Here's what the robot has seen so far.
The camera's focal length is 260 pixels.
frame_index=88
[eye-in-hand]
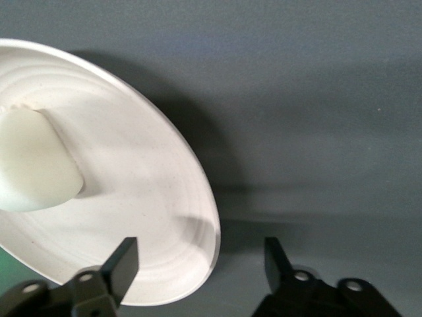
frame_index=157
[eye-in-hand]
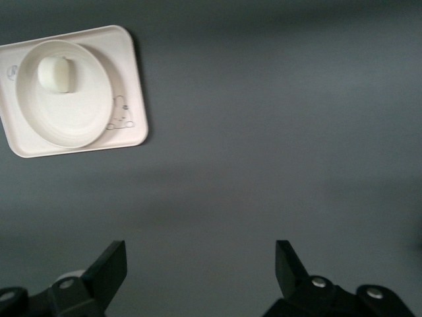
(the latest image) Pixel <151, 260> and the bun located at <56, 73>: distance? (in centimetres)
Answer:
42.4
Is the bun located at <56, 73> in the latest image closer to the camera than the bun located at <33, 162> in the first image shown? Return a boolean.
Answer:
false
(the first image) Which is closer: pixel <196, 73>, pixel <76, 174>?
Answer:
pixel <196, 73>
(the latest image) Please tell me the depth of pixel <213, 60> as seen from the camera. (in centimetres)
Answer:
45.7
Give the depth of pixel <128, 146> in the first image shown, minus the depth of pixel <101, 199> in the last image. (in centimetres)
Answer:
-39.0
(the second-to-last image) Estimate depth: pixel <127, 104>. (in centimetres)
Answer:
13.9
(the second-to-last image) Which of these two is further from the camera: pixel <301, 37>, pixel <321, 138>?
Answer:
pixel <321, 138>
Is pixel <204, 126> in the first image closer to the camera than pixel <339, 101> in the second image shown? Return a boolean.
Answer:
true
